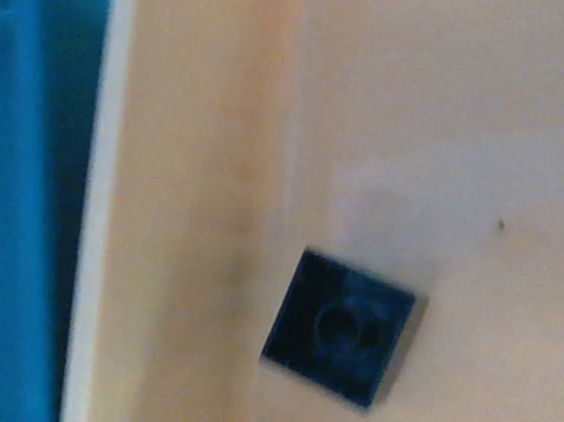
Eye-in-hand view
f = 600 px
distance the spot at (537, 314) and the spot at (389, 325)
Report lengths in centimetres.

About 4.2 cm apart.

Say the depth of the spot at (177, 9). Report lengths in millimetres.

Around 142 mm.

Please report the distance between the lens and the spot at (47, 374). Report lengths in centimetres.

The depth is 12.7 cm.

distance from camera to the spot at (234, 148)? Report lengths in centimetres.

16.8 cm from the camera.

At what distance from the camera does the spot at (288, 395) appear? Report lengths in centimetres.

Approximately 17.0 cm.

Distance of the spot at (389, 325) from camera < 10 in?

Yes.

